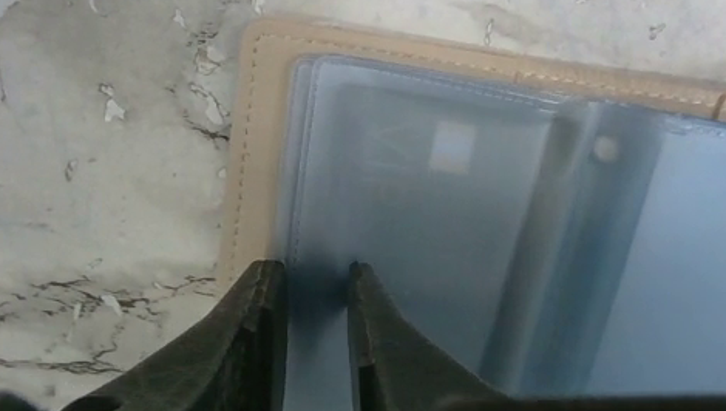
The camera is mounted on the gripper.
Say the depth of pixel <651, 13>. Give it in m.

0.140 meters

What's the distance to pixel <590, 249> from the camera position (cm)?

15.5 centimeters

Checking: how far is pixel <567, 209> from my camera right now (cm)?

15.3 centimeters

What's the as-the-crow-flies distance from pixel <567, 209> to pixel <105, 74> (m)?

0.108 meters

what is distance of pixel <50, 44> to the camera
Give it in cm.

14.5 centimeters

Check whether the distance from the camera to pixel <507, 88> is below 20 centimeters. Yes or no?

yes

